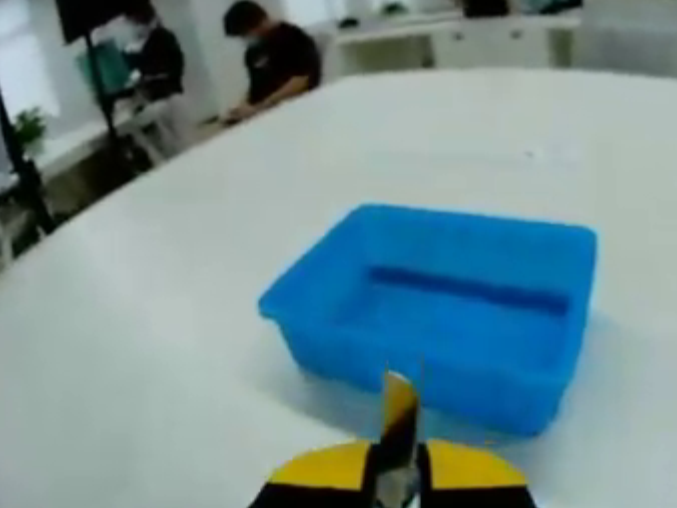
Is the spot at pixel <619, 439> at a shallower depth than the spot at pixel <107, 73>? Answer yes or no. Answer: Yes.
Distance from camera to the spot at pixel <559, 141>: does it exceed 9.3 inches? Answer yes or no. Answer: Yes.
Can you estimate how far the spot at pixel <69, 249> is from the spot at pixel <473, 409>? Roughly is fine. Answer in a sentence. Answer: Measured in 3D, the distance from the spot at pixel <473, 409> to the spot at pixel <69, 249> is 24 inches.
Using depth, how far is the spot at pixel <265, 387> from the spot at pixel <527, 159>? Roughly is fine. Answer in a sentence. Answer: The real-world distance between the spot at pixel <265, 387> and the spot at pixel <527, 159> is approximately 15 inches.
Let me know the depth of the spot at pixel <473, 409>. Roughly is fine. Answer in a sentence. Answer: Measured from the camera, the spot at pixel <473, 409> is 8 inches away.
